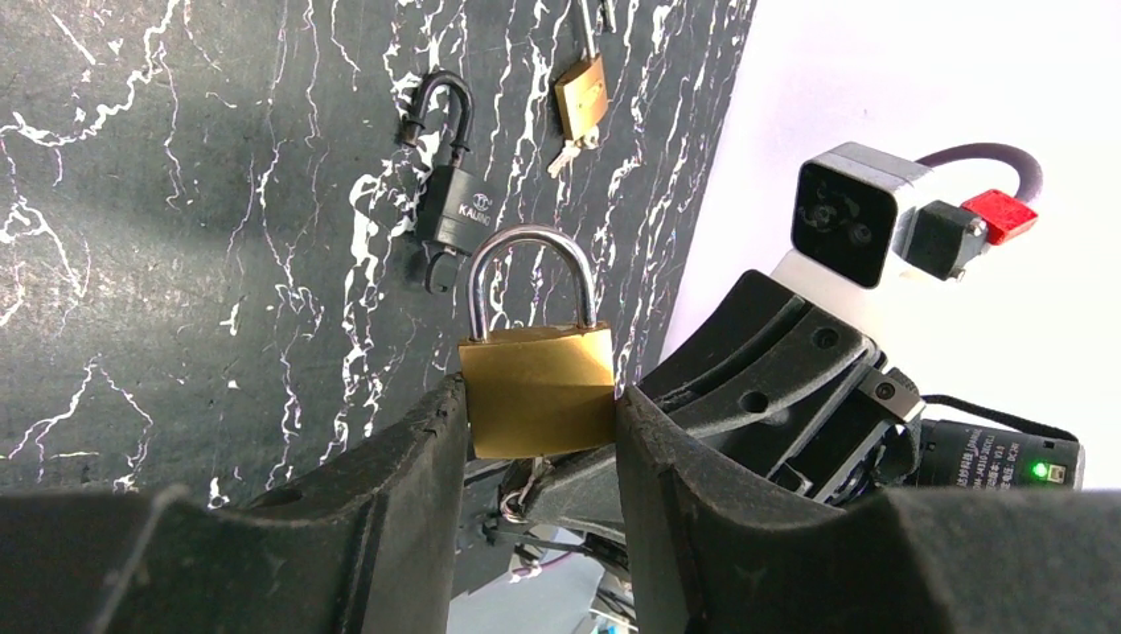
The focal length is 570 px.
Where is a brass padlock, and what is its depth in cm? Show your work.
Position in the image: (538, 375)
Edge pixels: (458, 349), (609, 330)
Span in pixels = √((609 − 458)² + (349 − 330)²) = 152 px
Real span ≈ 3.6 cm
Distance = focal length × real span / span in pixels = 570 × 3.6 / 152 = 13.5 cm
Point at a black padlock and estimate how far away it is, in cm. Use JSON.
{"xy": [454, 214], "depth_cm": 34.9}
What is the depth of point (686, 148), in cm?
66.5
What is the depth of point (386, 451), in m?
0.094
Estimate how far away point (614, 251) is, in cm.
58.8
